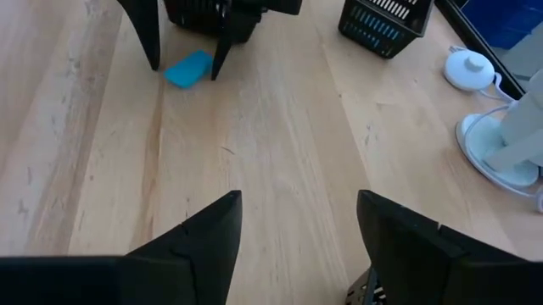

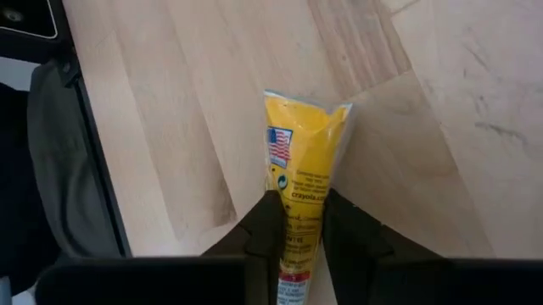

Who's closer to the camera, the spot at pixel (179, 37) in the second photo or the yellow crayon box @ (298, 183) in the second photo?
The yellow crayon box @ (298, 183) in the second photo.
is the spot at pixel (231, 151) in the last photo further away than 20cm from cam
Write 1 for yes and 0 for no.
0
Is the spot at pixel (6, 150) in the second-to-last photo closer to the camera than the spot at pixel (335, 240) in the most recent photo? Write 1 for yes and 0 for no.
0
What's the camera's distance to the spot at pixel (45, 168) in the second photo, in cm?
19.4cm.
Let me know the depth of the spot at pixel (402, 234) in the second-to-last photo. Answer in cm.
7.5cm.
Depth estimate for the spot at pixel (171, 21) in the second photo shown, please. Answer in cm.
13.6cm.
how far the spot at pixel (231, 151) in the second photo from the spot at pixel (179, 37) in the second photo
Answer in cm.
6.4cm.
